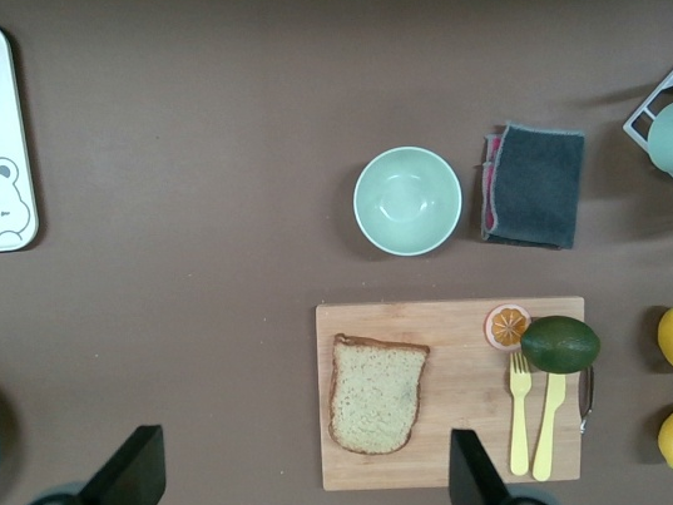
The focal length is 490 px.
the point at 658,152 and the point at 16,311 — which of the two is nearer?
the point at 658,152

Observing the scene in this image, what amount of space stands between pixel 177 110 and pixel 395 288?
339 millimetres

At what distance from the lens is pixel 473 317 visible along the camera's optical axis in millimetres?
587

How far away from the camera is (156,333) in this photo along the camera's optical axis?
60.6cm

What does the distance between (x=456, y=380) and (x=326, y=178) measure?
0.29 m

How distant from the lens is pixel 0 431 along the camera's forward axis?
0.62 m

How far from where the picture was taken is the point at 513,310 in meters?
0.58

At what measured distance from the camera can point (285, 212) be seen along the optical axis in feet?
1.94

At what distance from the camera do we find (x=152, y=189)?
59.2cm

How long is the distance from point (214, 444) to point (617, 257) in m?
0.56

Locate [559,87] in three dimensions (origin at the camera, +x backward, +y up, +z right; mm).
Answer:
(-578, 198, 267)

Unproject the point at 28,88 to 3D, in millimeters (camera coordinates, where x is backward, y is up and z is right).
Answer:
(-583, 196, -367)

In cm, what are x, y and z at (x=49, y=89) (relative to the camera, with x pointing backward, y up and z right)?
(-58.3, 19.4, -34.2)

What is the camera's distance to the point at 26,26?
578mm

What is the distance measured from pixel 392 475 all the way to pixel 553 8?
601mm

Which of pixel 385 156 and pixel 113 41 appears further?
pixel 113 41

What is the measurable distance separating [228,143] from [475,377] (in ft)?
1.36

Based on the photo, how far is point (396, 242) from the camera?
566mm

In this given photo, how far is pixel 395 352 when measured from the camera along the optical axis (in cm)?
58.6

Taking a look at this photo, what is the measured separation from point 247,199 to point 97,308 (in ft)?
0.77
